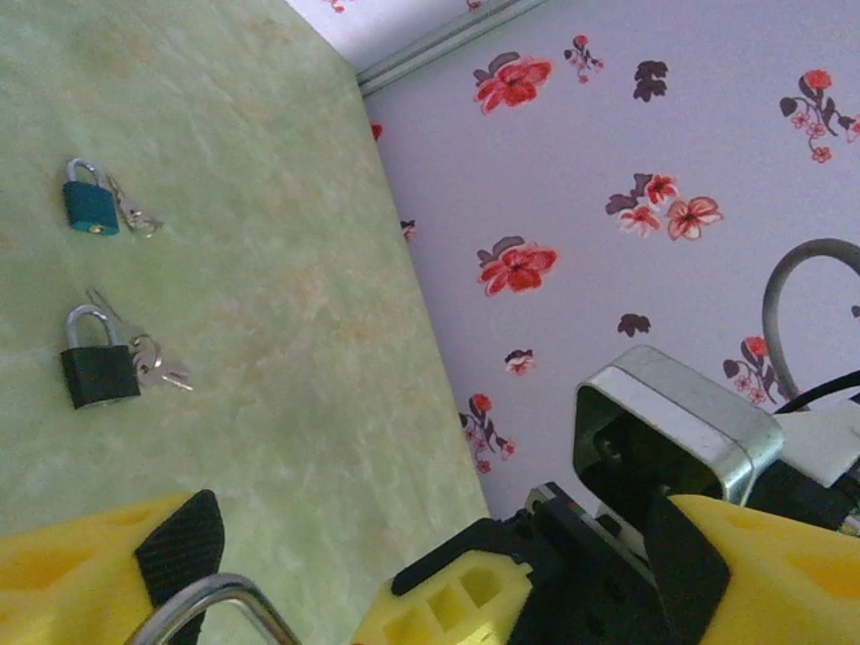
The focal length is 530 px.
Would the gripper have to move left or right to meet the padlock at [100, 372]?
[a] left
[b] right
[a] left
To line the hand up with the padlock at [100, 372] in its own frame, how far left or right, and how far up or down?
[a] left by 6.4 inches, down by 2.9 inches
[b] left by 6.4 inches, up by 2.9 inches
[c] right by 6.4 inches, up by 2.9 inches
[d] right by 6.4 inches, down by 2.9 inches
[a] left by 6.4 inches, down by 2.9 inches
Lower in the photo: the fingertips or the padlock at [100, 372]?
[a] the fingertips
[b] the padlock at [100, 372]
[a] the fingertips
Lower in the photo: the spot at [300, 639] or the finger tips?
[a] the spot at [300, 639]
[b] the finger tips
[a] the spot at [300, 639]
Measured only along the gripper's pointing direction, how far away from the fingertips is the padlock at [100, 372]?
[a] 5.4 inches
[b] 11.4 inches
[a] 5.4 inches
